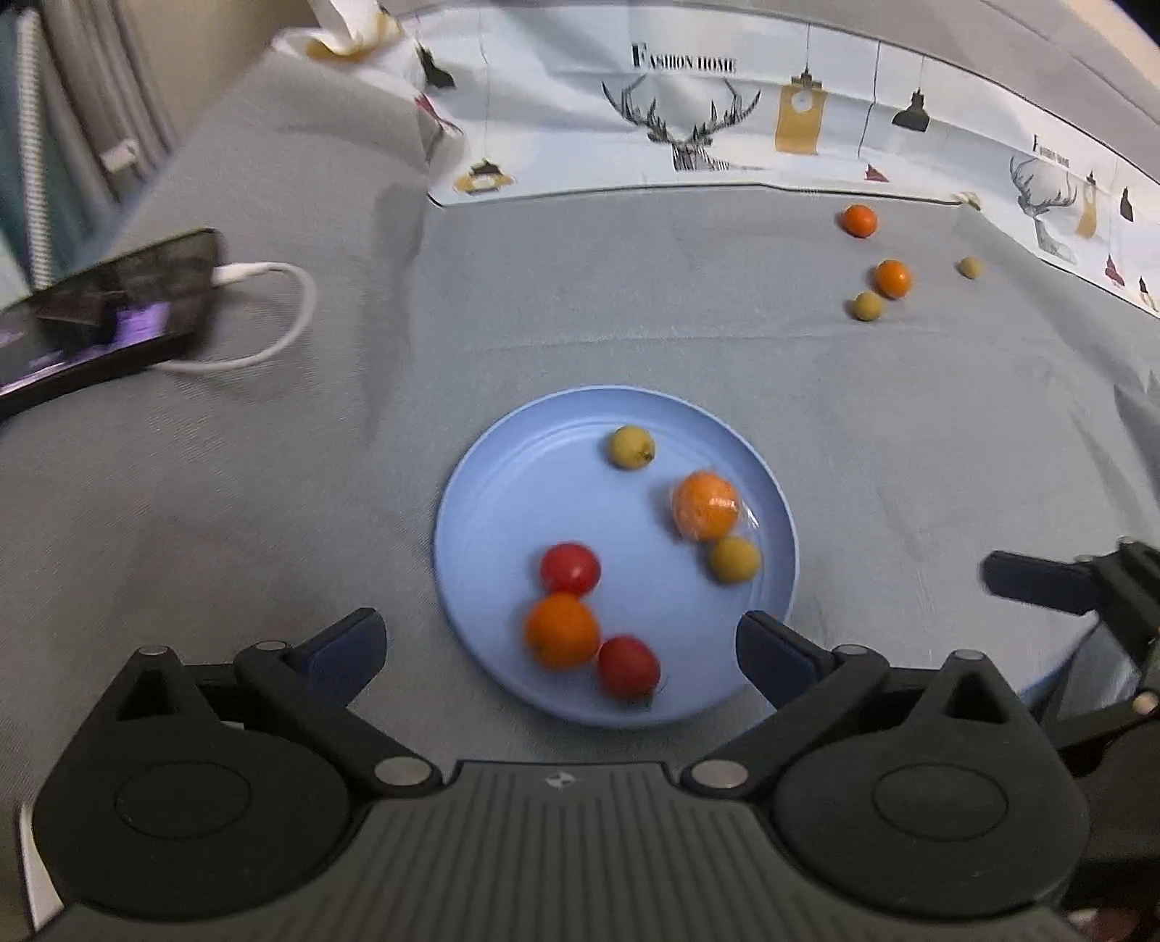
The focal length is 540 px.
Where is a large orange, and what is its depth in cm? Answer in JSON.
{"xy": [562, 632], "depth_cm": 24.8}
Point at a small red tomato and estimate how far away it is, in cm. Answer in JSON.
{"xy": [570, 567], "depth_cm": 27.3}
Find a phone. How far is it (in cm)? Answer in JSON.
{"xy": [122, 315], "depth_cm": 16.6}
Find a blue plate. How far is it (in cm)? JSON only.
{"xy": [537, 482], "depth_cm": 31.7}
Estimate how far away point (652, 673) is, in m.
0.24
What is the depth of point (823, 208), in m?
0.49
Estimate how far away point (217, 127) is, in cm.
22.9
